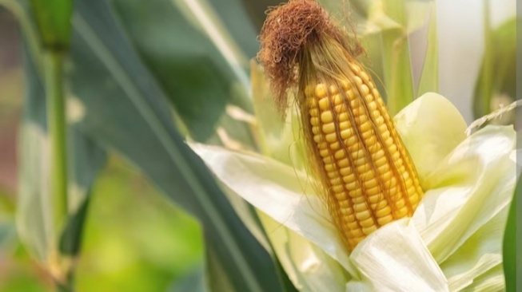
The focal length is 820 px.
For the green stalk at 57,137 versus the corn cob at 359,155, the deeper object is the green stalk.
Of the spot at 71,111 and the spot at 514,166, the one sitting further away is the spot at 71,111.
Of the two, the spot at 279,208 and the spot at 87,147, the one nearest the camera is the spot at 279,208.
